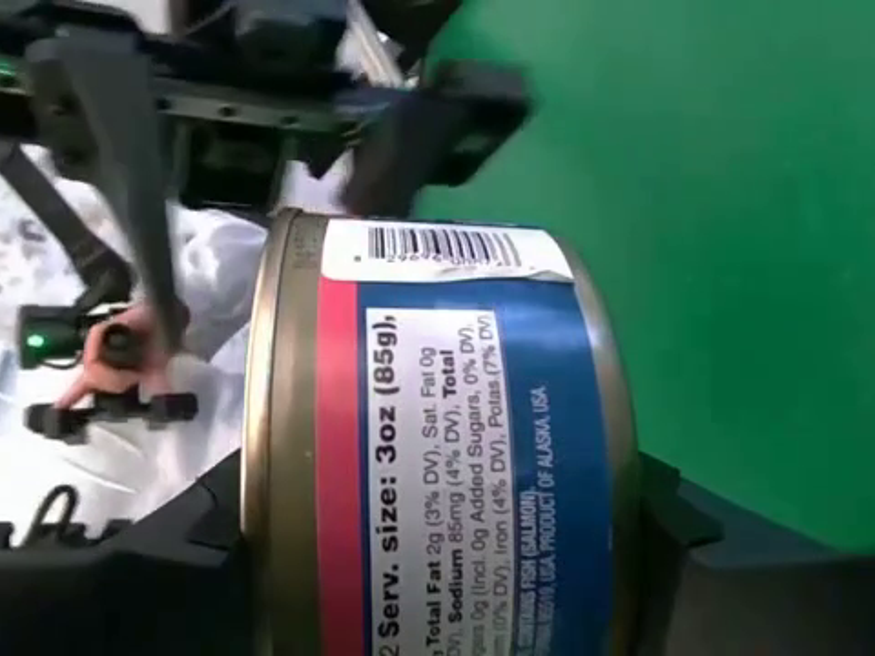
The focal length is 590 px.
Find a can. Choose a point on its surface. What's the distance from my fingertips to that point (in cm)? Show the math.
Where the fingertips would meet: at (429, 429), depth ≈ 10.9 cm
Can: at (443, 507), depth ≈ 6.3 cm
Forward = object depth - fingertip depth = 6.3 - 10.9 = -4.6 cm
Right of the fingertips ≈ -0.3 cm
Down from the fingertips ≈ 0.1 cm
Distance = √(forward² + right² + down²) = √((-4.6)² + (-0.3)² + 0.1²) = 4.6 cm
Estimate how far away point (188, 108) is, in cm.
17.0
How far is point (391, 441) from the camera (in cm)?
6.5
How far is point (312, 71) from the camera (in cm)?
18.0
